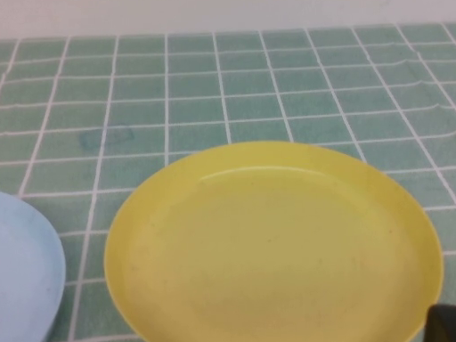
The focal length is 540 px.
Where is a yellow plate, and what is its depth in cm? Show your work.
Location: (270, 256)
Endpoints: (104, 265), (443, 265)
Size in the image = 443 - 104 = 339 px
Real size ~ 18.6 cm
Distance from the camera = focal length * real size / size in the image = 540 * 18.6 / 339 = 29.6 cm
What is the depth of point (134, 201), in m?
0.340
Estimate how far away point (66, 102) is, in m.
0.435
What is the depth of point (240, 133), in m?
0.411
